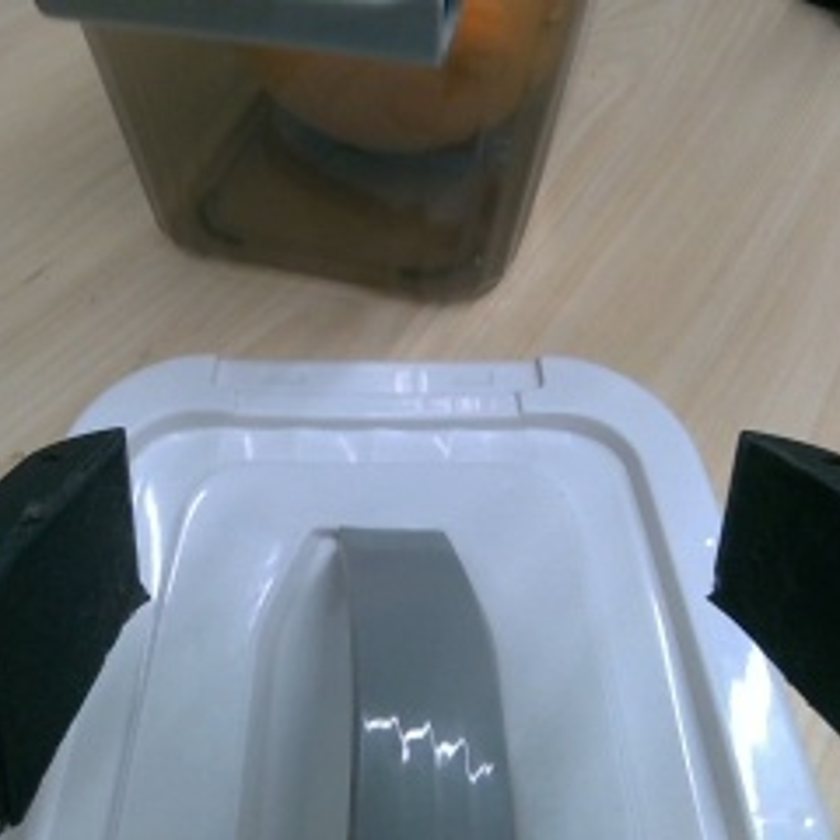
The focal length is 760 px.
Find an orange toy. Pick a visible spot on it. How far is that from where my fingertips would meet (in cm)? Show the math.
Where the fingertips would meet: at (425, 470), depth ~ 11.4 cm
Orange toy: at (393, 106), depth ~ 19.1 cm
Ahead = object depth - fingertip depth = 19.1 - 11.4 = 7.7 cm
Right of the fingertips ~ -0.1 cm
Down from the fingertips ~ -8.6 cm
Distance = sqrt(ahead**2 + right**2 + down**2) = sqrt(7.7**2 + (-0.1)**2 + (-8.6)**2) = 11.5 cm
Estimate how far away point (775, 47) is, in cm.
36.0
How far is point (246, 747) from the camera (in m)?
0.159
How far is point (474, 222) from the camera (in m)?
0.219
